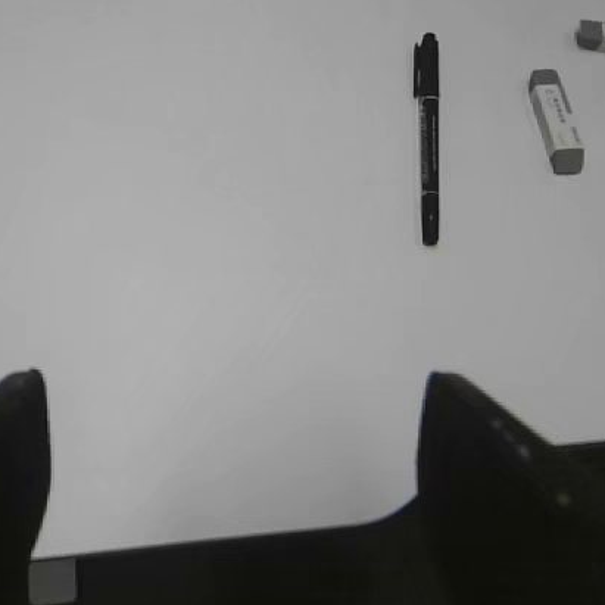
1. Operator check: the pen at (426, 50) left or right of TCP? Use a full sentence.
For alignment with the pen at (426, 50), the direction of travel is right.
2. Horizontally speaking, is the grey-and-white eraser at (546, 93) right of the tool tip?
yes
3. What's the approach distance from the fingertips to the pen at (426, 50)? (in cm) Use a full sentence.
Along where the gripper points, the separation between its tips and the pen at (426, 50) is 34.4cm.
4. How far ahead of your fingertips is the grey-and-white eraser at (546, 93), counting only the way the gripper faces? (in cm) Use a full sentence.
The forward offset of the grey-and-white eraser at (546, 93) from the gripper's fingertips along the tool axis is 32.0cm.
